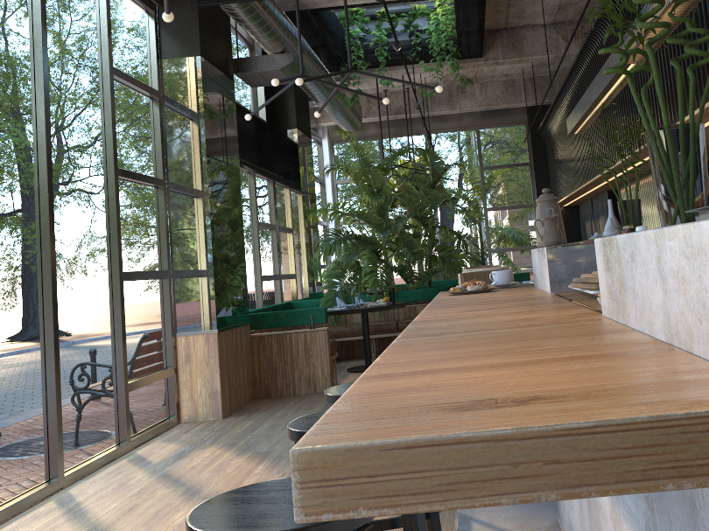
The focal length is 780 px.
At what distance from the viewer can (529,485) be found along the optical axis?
23.7 inches

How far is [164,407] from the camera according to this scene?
7.10 metres

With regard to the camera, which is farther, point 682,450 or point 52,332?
point 52,332

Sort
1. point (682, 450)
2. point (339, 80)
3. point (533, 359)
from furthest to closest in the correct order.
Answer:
point (339, 80)
point (533, 359)
point (682, 450)

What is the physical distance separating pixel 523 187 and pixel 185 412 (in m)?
9.39

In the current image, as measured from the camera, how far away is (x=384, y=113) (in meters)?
14.4

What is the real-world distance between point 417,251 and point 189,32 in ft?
15.9

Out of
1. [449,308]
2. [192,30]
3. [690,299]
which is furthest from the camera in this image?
[192,30]

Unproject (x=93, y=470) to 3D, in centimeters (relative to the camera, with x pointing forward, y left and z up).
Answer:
(569, 174, -136)

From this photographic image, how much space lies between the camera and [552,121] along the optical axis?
41.8ft

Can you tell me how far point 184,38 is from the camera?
723cm

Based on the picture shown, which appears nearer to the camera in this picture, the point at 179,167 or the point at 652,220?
the point at 179,167

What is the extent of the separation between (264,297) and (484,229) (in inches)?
231

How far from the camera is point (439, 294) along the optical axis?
328cm

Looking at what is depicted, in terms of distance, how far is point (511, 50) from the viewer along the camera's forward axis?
10.7 metres

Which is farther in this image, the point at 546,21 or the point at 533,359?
the point at 546,21

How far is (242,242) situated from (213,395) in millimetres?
1654

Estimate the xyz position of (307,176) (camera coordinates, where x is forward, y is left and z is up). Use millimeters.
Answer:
(11662, 694, 1333)

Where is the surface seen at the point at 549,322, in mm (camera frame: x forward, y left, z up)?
(1465, -370, -109)

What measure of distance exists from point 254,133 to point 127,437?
189 inches

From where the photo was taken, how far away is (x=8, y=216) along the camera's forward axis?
4941mm

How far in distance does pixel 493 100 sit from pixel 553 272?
12293 mm

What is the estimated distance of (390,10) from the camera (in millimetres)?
11055
